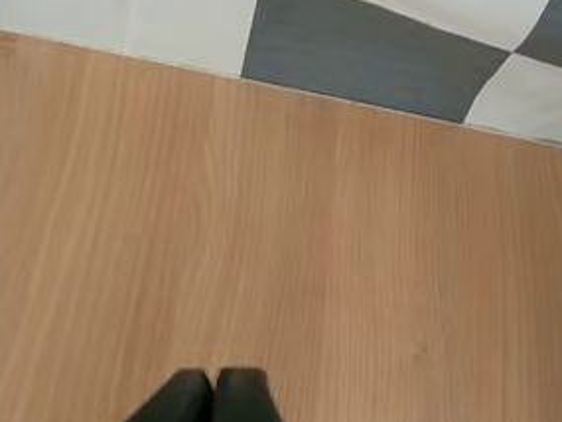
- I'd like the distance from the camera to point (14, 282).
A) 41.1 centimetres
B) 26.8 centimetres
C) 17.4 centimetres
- A
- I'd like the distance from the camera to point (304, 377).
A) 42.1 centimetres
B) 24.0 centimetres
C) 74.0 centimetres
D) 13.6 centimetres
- A
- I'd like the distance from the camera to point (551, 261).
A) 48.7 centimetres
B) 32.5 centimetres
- A
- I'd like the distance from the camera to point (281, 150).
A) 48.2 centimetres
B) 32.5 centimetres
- A
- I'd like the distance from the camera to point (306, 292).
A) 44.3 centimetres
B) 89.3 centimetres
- A
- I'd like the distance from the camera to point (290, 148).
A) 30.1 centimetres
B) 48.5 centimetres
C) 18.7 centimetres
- B
